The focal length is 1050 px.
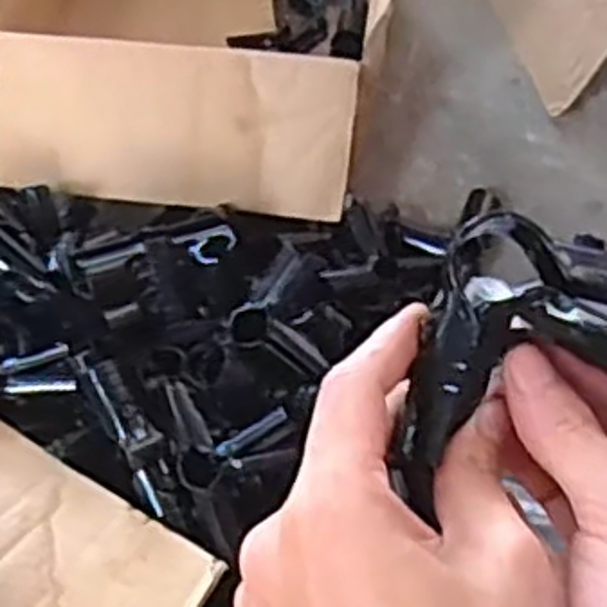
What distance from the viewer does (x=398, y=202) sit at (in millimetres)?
986

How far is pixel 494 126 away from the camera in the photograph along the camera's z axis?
103.4 cm

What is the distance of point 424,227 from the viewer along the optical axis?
0.959 metres

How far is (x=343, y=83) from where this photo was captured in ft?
2.900

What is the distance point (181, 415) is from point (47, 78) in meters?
0.326

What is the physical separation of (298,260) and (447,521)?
19.07 inches

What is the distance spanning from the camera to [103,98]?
866 mm

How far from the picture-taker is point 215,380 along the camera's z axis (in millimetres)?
732

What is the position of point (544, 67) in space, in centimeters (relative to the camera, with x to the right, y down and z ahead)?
(23.3, -22.7, 103.5)

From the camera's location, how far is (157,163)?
0.876 m

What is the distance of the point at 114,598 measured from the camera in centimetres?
65.8

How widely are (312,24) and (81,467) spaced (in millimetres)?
551

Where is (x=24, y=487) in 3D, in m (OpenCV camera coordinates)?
(-0.192, 0.127, 0.716)

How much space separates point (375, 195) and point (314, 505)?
73.1 cm

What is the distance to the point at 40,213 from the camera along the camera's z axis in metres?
0.888

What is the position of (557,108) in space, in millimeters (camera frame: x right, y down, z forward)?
(243, -185, 1023)

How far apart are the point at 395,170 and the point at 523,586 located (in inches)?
29.73

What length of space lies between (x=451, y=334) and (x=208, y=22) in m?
0.935
